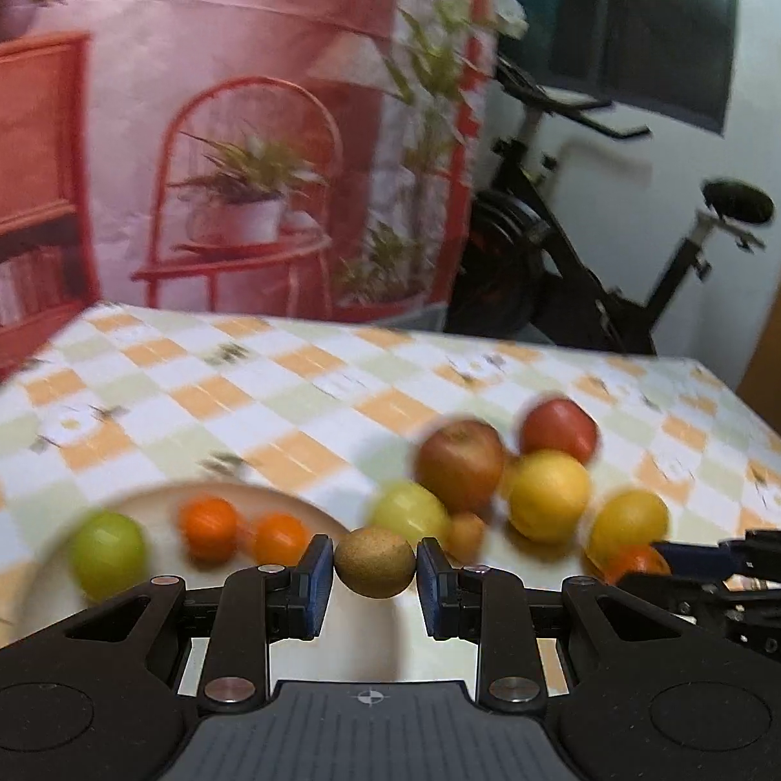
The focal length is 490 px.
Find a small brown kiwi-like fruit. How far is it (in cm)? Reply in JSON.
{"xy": [375, 561], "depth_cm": 15.0}
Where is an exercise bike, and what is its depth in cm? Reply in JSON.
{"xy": [504, 289], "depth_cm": 140.7}
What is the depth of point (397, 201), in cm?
109.7
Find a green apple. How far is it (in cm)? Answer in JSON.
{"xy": [106, 549], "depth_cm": 20.5}
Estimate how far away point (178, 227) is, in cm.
75.4
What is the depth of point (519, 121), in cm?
116.1
